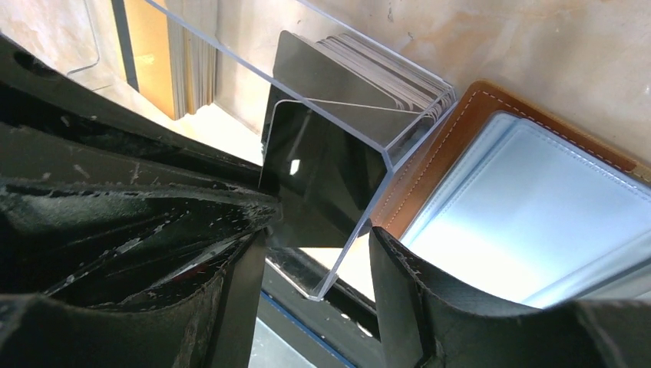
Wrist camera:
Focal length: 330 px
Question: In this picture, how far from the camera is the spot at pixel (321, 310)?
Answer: 285 millimeters

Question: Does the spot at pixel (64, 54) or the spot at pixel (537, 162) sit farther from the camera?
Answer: The spot at pixel (64, 54)

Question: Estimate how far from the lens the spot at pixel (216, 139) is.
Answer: 251 millimeters

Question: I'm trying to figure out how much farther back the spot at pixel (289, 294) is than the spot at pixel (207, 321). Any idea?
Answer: 232 millimeters

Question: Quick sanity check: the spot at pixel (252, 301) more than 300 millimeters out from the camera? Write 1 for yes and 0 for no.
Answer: 0

